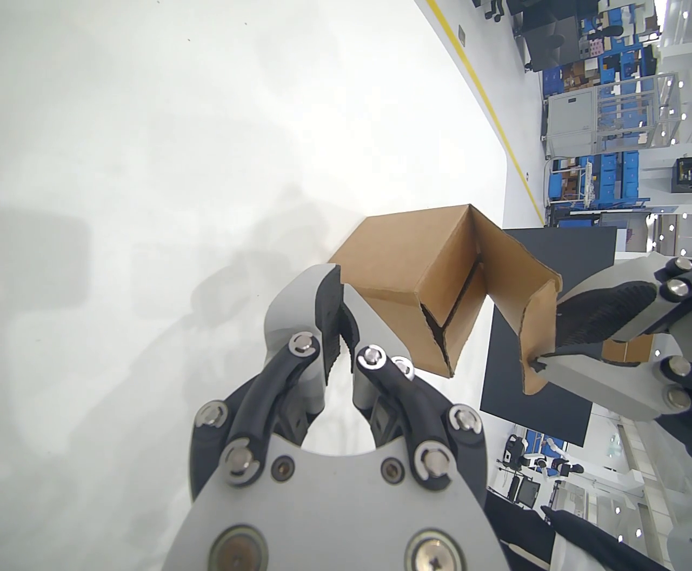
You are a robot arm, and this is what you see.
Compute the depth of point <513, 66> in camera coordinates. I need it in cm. 298.2 centimeters
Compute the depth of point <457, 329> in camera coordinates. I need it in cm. 15.8 centimeters
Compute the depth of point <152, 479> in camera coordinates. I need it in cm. 11.4 centimeters
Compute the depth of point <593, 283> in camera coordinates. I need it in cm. 11.3 centimeters
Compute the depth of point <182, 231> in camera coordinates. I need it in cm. 11.7 centimeters
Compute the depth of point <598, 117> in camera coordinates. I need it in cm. 410.4 centimeters
